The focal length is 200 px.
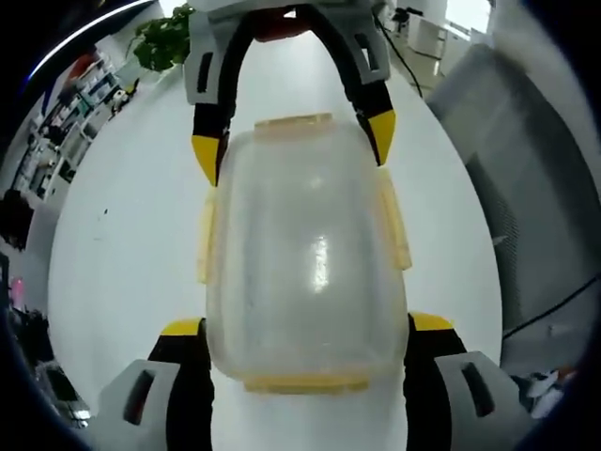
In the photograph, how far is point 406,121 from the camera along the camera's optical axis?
232 mm

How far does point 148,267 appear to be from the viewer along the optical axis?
0.596 ft

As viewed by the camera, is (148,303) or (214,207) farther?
(148,303)

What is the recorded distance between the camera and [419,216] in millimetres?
179

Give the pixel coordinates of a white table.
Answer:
(122, 255)

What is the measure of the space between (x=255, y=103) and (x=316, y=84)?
0.365 feet

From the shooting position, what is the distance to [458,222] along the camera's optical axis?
0.564ft

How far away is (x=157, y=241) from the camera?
19.3 centimetres

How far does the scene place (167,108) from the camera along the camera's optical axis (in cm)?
32.5

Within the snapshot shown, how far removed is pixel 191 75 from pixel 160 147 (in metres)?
0.269

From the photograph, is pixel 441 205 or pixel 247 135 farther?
pixel 441 205

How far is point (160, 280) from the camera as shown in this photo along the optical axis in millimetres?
175

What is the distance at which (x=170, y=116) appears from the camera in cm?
30.2

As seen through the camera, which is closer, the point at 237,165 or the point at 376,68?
the point at 376,68

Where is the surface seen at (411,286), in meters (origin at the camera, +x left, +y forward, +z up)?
(-0.095, 0.155, -0.054)

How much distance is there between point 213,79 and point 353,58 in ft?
0.279

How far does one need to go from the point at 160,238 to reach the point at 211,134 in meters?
0.160

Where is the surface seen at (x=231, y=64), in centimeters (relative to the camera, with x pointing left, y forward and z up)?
(4.5, 8.5, 9.8)
